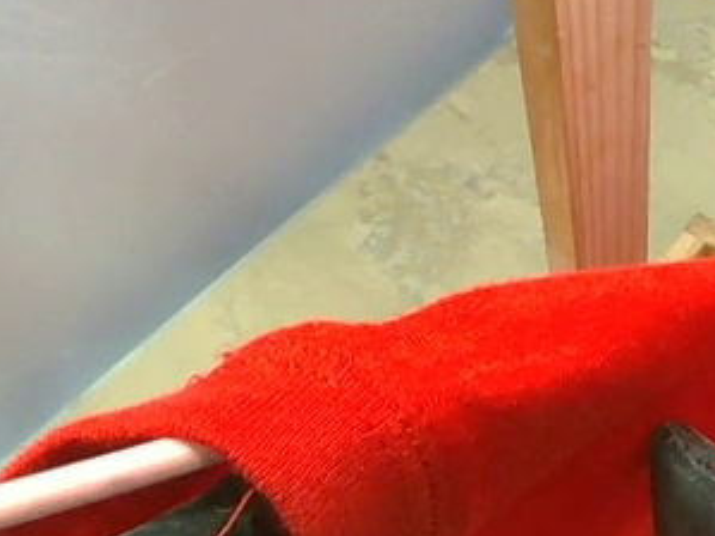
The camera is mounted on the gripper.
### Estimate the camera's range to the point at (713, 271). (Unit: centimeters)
roughly 14.0 centimeters

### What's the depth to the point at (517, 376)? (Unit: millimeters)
roughly 122 millimeters

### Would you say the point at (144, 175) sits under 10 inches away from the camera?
no

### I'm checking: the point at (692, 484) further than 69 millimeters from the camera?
yes

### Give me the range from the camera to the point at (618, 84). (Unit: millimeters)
roughly 293 millimeters

